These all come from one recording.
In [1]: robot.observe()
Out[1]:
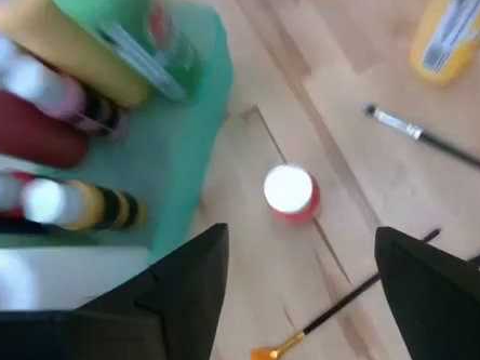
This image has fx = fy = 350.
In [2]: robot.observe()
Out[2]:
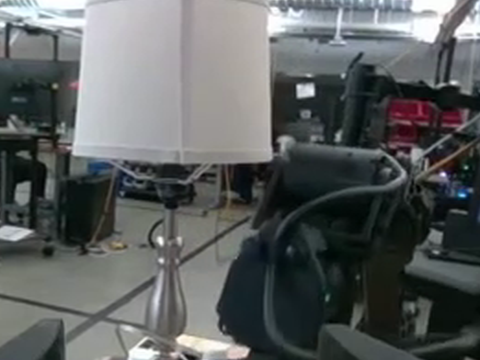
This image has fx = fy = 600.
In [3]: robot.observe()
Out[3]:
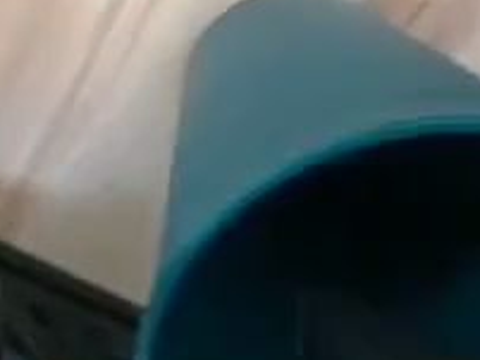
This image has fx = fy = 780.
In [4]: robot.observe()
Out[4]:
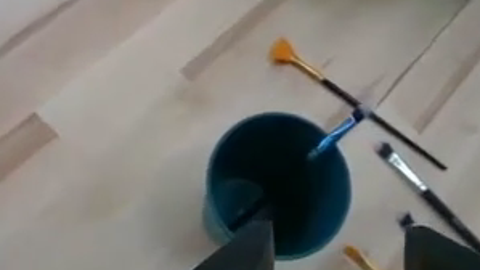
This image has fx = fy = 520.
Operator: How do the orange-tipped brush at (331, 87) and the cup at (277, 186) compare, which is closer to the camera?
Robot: the cup
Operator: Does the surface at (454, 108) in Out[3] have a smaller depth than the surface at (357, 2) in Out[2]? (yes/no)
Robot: yes
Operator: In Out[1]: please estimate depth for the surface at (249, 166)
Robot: 30.2 cm
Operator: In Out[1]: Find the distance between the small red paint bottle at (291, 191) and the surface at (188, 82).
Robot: 15.3 cm
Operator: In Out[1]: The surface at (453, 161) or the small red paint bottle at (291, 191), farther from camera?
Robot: the surface at (453, 161)
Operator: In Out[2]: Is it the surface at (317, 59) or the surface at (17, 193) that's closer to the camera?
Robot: the surface at (17, 193)
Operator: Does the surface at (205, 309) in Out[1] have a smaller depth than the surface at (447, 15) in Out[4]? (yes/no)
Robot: yes
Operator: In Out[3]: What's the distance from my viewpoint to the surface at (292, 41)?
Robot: 15.3 cm
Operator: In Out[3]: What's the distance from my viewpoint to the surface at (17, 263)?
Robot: 22.1 cm
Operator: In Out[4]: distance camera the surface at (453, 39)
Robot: 47.3 cm
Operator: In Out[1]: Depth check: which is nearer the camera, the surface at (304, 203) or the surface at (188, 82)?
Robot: the surface at (304, 203)
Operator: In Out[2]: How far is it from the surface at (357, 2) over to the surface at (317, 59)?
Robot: 55.2 cm
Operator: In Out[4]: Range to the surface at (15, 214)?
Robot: 34.4 cm
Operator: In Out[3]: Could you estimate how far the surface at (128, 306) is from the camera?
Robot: 24.0 cm
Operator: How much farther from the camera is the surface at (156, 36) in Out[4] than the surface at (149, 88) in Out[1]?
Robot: 7.4 cm
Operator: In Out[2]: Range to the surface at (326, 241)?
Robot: 33.2 cm
